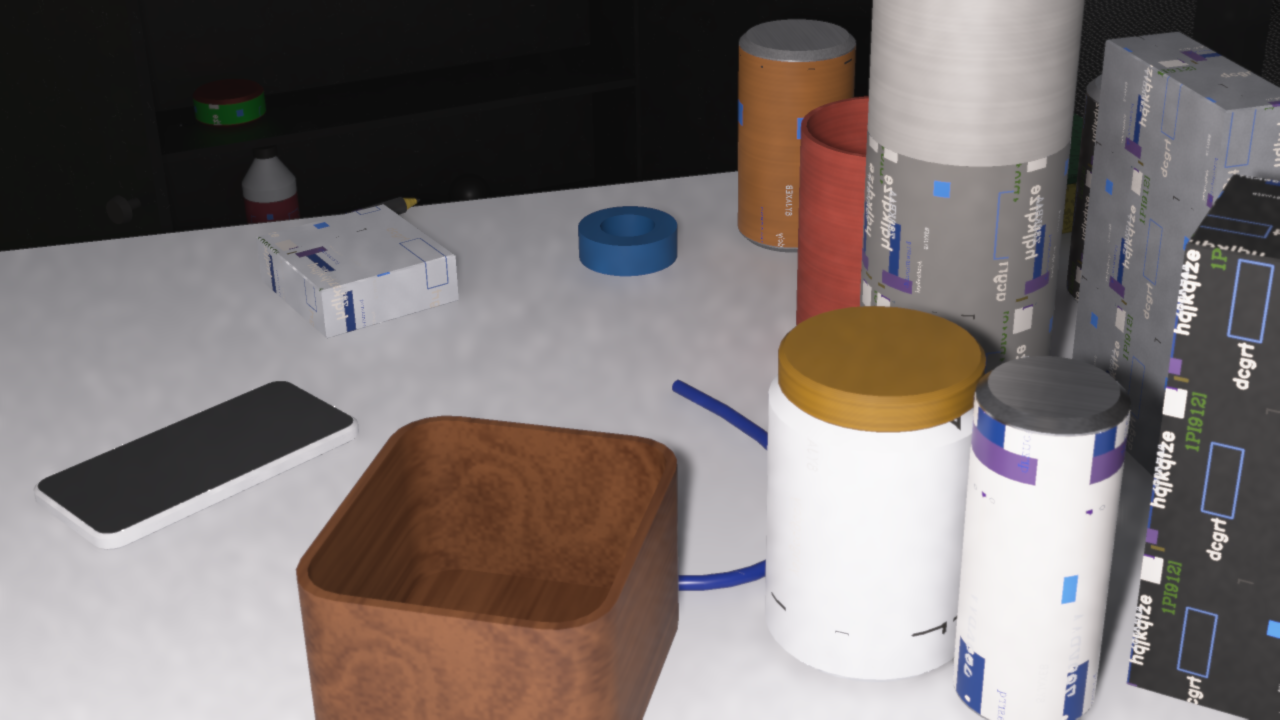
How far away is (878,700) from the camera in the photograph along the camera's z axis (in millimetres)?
684

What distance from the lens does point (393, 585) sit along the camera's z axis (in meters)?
0.73

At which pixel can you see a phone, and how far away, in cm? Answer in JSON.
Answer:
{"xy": [193, 464], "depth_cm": 83.2}

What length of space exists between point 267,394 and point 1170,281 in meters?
0.43

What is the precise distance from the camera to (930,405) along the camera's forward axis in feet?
2.09

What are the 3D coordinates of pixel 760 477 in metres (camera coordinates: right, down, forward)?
(0.056, 0.054, 0.828)

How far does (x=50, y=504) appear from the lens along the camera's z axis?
806mm

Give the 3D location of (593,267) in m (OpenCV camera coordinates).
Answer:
(-0.027, -0.053, 1.029)

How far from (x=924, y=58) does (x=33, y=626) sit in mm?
433

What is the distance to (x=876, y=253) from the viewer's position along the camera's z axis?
0.80 m

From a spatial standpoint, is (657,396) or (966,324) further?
(657,396)

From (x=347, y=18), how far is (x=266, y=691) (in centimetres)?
168.9

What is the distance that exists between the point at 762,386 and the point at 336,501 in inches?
8.83

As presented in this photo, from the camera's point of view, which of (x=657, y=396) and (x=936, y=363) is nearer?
(x=936, y=363)

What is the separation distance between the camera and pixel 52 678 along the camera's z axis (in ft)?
2.31

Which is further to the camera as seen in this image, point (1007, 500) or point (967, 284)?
point (967, 284)

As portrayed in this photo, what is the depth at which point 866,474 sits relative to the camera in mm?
644

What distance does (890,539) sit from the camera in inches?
25.81
